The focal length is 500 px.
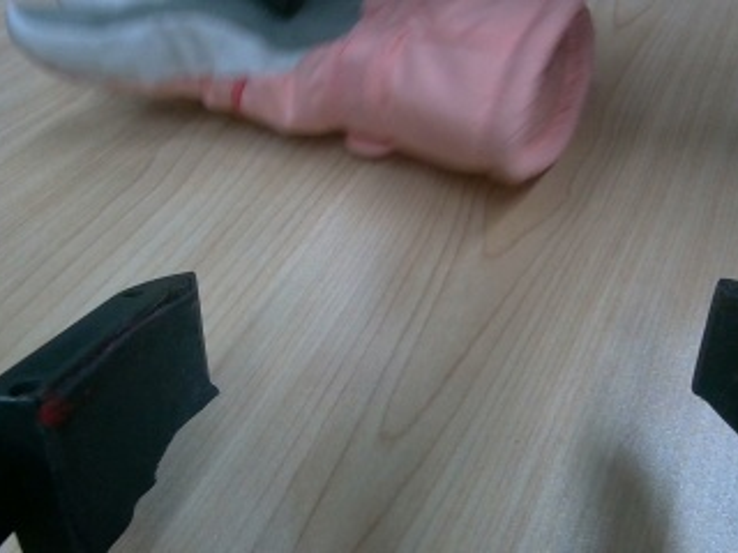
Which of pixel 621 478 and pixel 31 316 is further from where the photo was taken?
pixel 31 316

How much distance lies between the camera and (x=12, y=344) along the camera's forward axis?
15.3 cm

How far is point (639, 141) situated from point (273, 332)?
0.433 feet

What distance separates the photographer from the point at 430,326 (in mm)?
133

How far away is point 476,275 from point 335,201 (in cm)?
5.4

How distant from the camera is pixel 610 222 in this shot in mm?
143

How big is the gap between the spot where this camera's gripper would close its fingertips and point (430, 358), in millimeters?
20

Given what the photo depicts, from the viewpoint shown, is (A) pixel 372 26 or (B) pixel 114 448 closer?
(B) pixel 114 448

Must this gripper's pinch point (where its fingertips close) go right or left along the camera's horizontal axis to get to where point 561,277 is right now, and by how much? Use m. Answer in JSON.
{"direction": "right", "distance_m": 0.036}

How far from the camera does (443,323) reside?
13.3 cm

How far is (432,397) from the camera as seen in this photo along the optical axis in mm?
122

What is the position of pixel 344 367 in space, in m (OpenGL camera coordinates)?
(-0.006, -0.024, -0.130)

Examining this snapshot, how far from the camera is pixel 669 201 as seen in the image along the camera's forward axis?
144mm

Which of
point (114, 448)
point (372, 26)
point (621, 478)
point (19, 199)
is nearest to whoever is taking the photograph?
point (114, 448)

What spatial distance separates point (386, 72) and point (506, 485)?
0.367 feet

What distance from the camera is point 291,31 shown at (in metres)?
0.161

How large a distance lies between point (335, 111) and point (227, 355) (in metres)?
0.082

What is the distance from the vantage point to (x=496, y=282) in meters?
0.138

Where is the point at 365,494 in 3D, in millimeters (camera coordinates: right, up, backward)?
(-1, -49, -112)

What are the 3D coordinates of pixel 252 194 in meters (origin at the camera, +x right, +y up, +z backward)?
(-0.039, 0.028, -0.174)

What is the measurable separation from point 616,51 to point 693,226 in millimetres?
90

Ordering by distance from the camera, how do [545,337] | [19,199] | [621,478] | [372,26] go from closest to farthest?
[621,478] → [545,337] → [372,26] → [19,199]

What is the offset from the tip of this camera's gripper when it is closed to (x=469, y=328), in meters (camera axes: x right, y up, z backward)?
(0.009, -0.006, -0.018)

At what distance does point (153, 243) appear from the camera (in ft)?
0.550

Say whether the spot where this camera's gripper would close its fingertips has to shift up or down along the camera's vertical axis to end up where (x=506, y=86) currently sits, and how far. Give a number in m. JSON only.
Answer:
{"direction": "up", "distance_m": 0.057}

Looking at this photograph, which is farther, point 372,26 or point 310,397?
point 372,26

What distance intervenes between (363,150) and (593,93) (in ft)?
0.286
